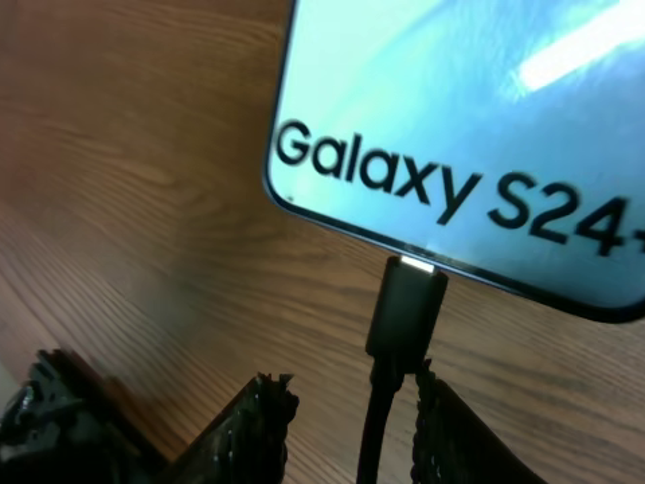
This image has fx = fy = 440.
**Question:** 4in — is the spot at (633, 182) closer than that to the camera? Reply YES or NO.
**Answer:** YES

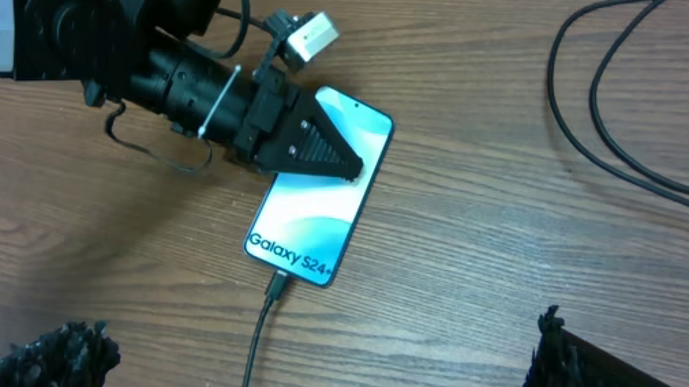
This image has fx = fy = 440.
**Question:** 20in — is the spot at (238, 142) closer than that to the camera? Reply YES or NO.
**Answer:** YES

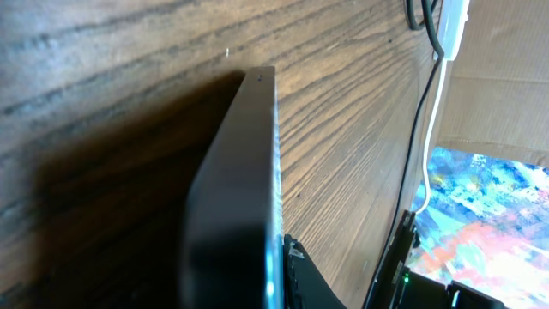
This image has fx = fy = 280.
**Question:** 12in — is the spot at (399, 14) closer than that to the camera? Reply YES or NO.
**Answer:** YES

